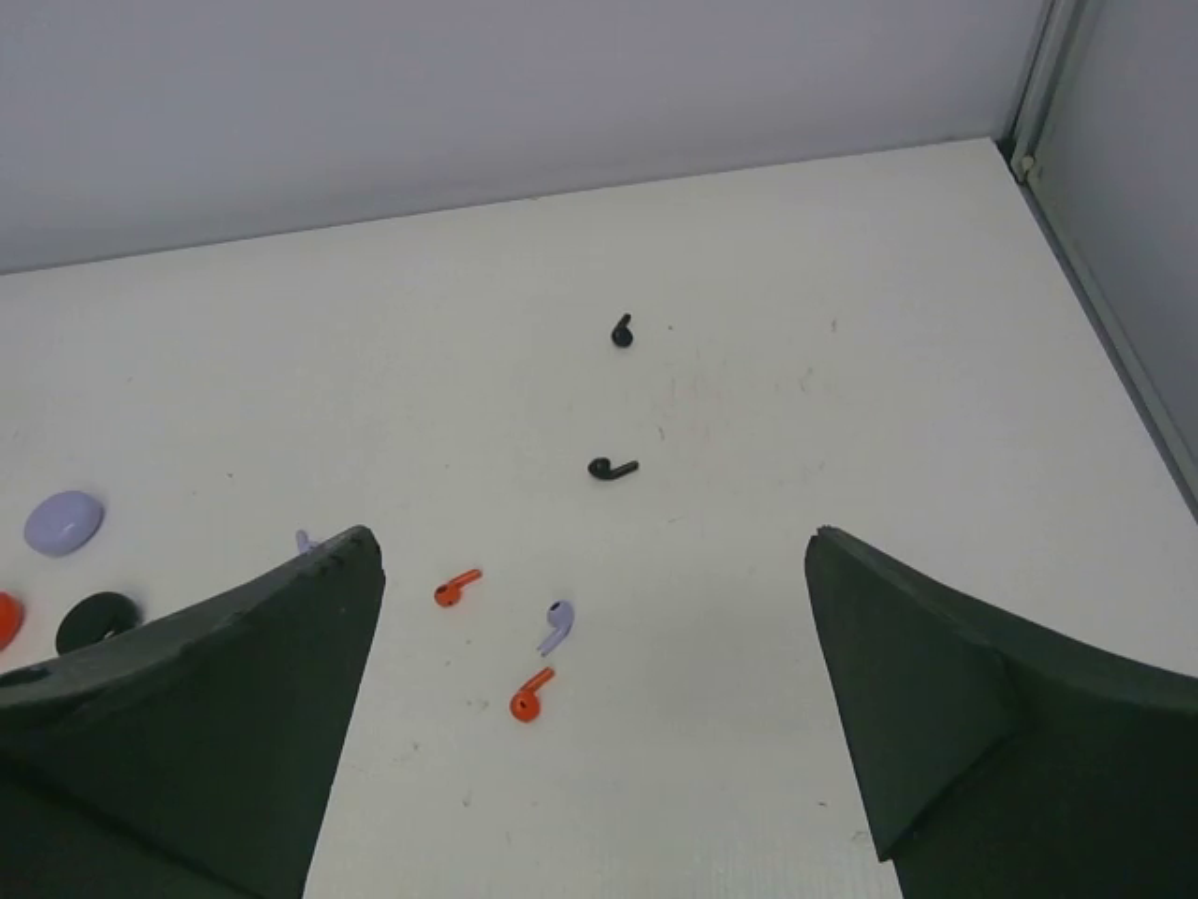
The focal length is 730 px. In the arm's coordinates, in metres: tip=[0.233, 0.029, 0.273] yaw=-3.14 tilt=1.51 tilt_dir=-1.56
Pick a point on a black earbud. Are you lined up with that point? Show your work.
Black earbud: at (601, 469)
Spot straight below the gripper: (689, 799)
Error right in the picture ~ -0.044 m
Error up in the picture ~ 0.199 m
Picture right, in the arm's axes = (cos(yaw), sin(yaw)) = (cos(-3.14), sin(-3.14)) = (-1.000, -0.002)
Picture up, in the arm's axes = (-sin(yaw), cos(yaw)) = (0.002, -1.000)
Move = error right * picture right + error up * picture up = -0.044 * (-1.000, -0.002) + 0.199 * (0.002, -1.000) = (0.044, -0.199) m
New position = tip + move = (0.233, 0.029) + (0.044, -0.199) = (0.277, -0.170) m
Distance to move = sqrt(0.044**2 + (-0.199)**2) = 0.204 m
Lined up (within 0.02 m)? 0.204 >= 0.02, so no
